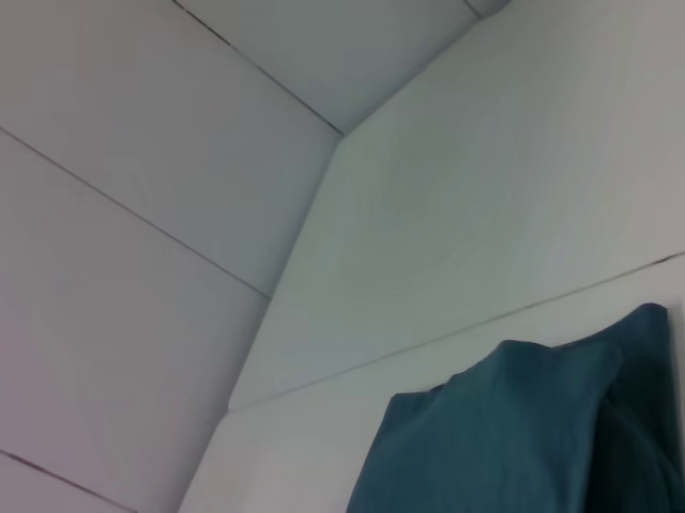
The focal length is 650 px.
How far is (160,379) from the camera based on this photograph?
972 mm

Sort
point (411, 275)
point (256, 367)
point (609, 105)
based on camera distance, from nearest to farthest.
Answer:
point (609, 105) < point (411, 275) < point (256, 367)

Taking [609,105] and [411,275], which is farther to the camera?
[411,275]

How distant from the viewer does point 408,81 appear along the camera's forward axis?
1160 mm

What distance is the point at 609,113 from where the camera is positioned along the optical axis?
23.04 inches

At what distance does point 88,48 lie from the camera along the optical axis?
1018 mm

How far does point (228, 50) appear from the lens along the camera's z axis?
45.75 inches

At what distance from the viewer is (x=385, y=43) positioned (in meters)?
1.10

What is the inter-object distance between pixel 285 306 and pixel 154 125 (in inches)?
14.24

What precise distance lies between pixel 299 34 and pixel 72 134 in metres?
0.41

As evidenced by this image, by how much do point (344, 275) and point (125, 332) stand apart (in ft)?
1.12

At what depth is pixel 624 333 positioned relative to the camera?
1.354 ft

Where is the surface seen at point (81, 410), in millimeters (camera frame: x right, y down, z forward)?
(-369, 210, 906)

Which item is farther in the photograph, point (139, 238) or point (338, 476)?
point (139, 238)

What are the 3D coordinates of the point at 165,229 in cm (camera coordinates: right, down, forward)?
(-29.0, -4.8, 102.7)

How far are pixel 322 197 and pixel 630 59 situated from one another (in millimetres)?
665

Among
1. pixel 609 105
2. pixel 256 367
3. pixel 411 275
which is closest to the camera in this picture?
pixel 609 105

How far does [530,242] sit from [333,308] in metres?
0.35

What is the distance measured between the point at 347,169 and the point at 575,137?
60.1 cm

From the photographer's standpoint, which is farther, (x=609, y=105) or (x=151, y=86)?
(x=151, y=86)

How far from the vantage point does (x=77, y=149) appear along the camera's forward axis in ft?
3.21

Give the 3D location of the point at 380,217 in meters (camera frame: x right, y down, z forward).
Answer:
(0.044, -0.059, 0.903)

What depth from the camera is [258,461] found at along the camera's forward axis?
2.554 ft
